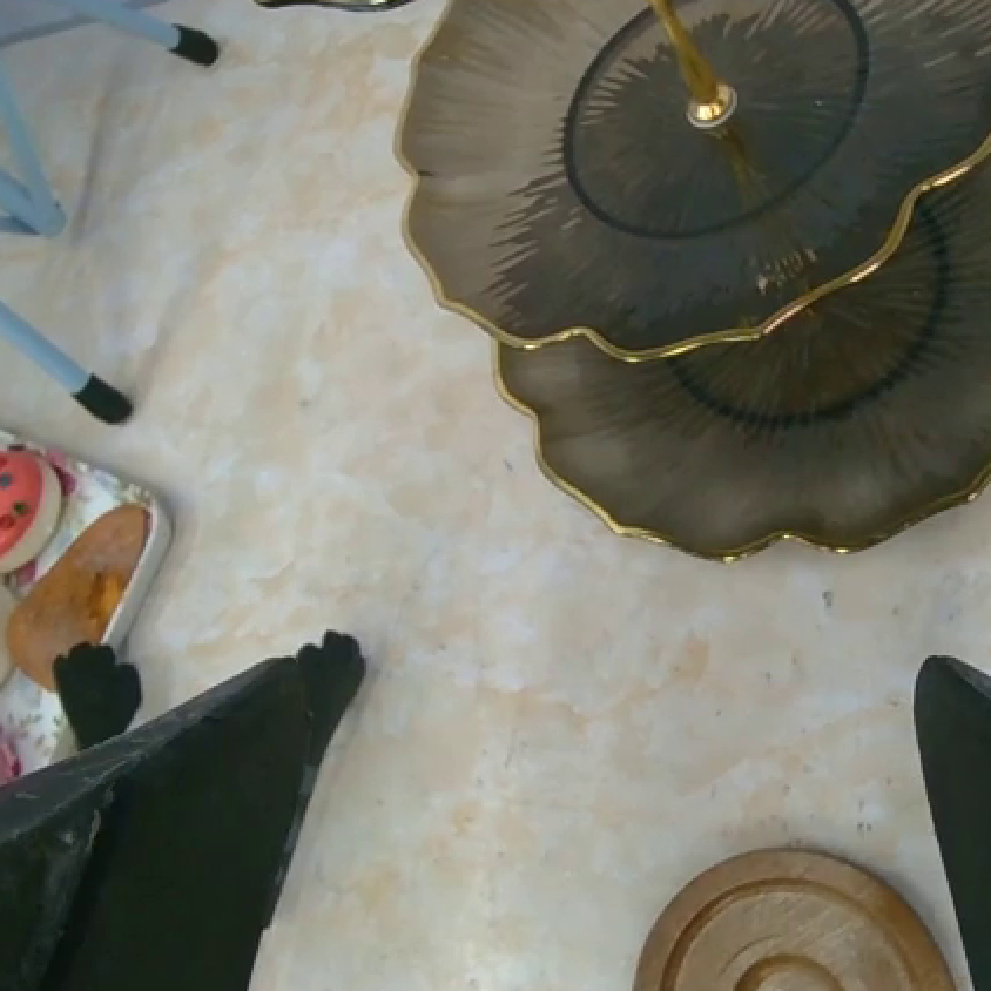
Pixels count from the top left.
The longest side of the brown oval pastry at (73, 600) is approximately 10 centimeters.
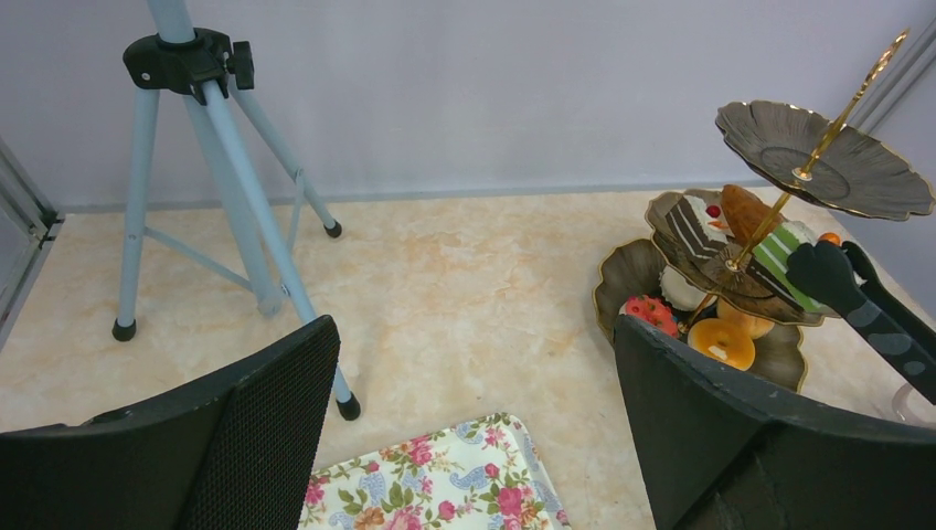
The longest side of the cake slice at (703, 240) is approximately 7 centimeters.
